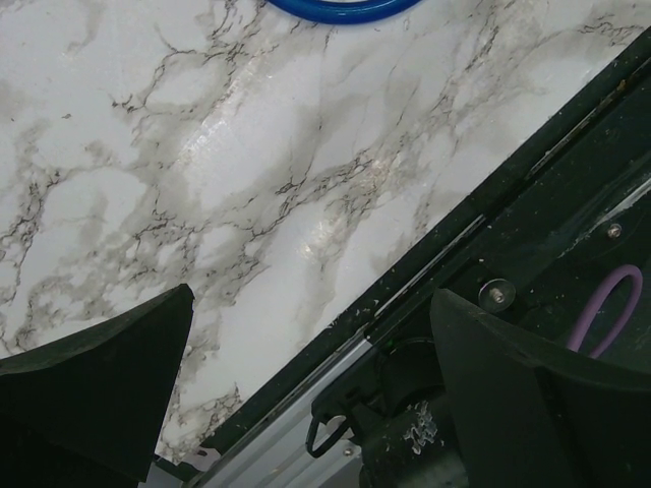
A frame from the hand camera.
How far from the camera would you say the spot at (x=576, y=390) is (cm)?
6.3 cm, roughly.
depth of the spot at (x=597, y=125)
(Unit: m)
The spot at (x=597, y=125) sits about 0.277 m away.
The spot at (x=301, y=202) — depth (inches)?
Looks like 11.4 in.
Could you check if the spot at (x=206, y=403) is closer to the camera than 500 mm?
Yep.
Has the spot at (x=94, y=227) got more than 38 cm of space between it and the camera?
Nope.
